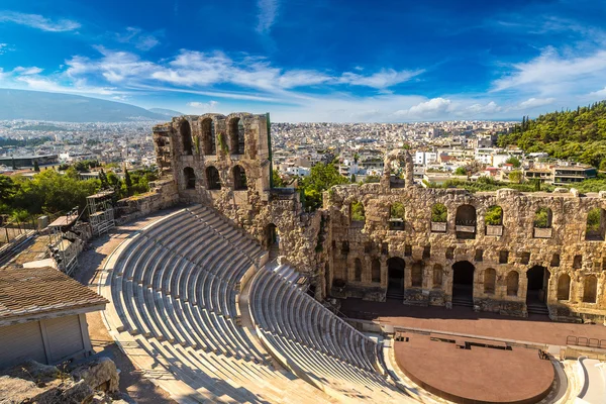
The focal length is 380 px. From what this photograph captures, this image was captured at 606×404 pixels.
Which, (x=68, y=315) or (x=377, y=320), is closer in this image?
(x=68, y=315)

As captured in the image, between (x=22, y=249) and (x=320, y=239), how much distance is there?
50.4 feet

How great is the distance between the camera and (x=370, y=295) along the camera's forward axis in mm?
25406

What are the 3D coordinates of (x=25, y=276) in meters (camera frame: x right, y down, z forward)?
(-7.37, 1.97, 10.05)

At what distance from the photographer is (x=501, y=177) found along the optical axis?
76.2 metres

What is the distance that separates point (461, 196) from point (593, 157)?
72864mm

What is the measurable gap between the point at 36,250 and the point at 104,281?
4949 mm

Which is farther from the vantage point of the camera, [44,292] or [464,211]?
[464,211]

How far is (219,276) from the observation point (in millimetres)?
19312

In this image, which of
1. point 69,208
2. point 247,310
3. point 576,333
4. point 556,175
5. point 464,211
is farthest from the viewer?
point 556,175

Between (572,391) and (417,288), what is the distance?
9.81m

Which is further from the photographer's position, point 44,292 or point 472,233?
point 472,233

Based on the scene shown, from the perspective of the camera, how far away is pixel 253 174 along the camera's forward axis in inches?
925

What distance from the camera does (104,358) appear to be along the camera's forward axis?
888cm

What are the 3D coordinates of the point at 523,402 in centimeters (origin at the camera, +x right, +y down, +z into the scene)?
(916, 832, 1569)

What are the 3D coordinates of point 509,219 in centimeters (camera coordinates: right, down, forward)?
(1244, 106, 2278)

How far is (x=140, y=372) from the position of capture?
10125 mm

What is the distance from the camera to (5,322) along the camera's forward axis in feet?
25.6

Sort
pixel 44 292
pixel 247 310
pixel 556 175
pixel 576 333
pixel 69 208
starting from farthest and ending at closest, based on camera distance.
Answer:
pixel 556 175 → pixel 69 208 → pixel 576 333 → pixel 247 310 → pixel 44 292

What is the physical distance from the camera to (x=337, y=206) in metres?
25.5

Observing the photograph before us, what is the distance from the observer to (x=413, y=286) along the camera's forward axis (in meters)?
25.6

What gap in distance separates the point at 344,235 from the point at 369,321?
611cm

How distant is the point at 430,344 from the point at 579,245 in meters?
10.9
